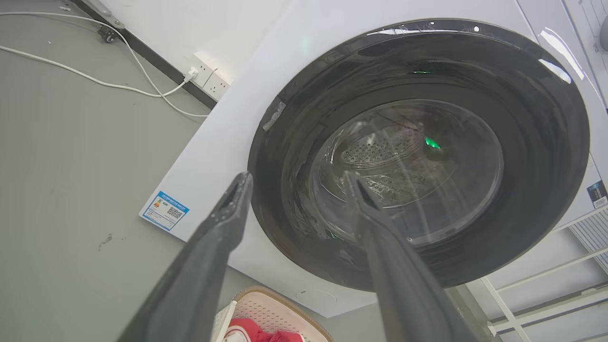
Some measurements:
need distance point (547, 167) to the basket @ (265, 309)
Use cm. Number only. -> 56.7
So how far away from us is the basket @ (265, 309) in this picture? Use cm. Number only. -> 50.9
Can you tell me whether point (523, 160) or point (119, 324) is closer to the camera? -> point (523, 160)
